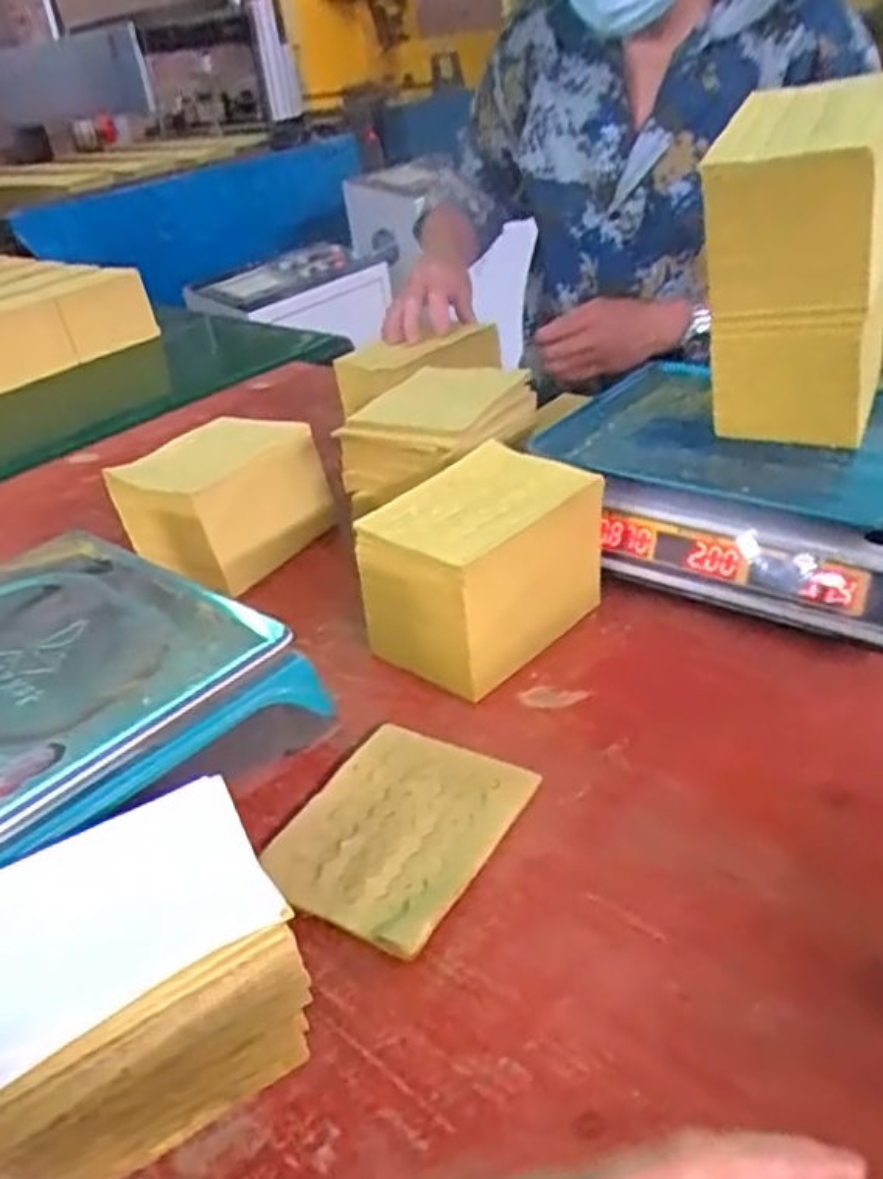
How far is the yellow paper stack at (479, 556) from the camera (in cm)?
70.6
